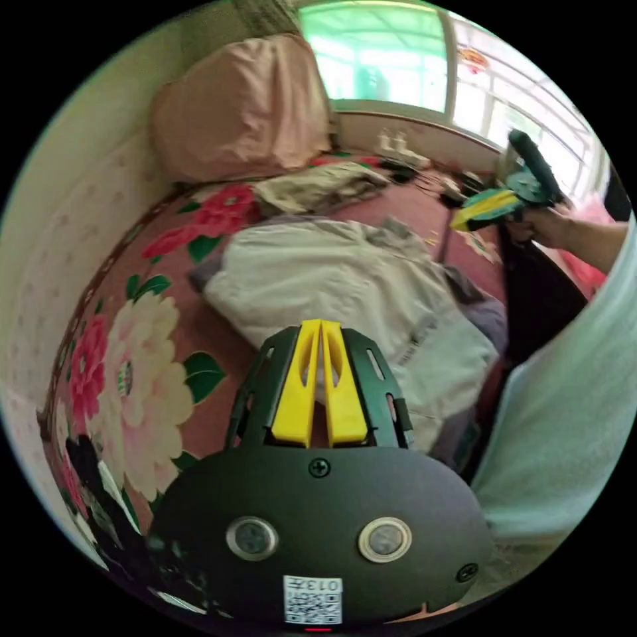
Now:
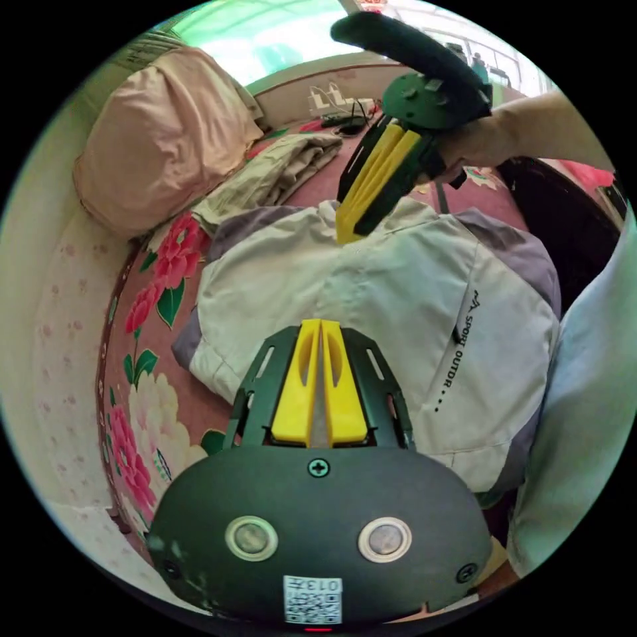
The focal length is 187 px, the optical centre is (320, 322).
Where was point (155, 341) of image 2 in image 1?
[175, 271]
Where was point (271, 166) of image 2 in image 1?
[330, 181]
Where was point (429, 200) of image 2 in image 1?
[431, 249]
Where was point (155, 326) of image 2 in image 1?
[180, 260]
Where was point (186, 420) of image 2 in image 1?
[178, 339]
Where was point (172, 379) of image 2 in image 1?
[180, 303]
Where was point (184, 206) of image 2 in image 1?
[241, 177]
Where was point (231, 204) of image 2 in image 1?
[289, 195]
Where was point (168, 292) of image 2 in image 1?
[203, 238]
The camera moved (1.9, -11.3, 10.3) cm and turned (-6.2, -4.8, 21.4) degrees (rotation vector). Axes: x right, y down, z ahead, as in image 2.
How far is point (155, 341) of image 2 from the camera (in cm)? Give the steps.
Match in image 1: (175, 271)
Lens distortion: too large to triangulate
Depth ≈ 48.3 cm
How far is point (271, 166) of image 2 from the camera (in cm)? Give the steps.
Match in image 1: (330, 181)
Lens distortion: too large to triangulate
Depth ≈ 38.1 cm
